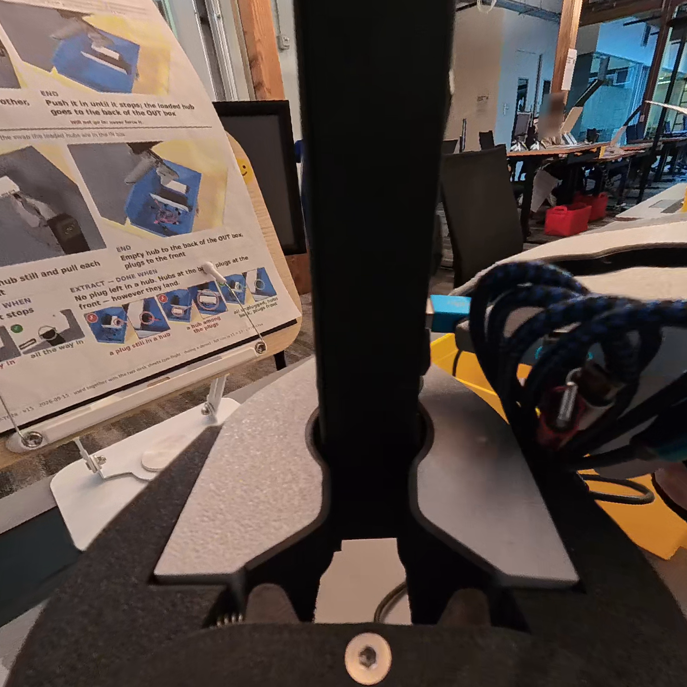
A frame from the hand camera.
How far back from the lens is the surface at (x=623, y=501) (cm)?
26.2 centimeters

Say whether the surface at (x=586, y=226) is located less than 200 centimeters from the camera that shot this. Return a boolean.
False

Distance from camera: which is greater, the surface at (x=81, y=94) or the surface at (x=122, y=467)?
The surface at (x=122, y=467)

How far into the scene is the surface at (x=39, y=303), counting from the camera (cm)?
32.0 centimeters

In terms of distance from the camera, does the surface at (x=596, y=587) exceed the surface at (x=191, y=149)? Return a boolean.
False

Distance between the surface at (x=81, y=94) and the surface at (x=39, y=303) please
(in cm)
17.6 centimeters

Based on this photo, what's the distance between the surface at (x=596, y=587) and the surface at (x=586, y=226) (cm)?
529.4 centimeters

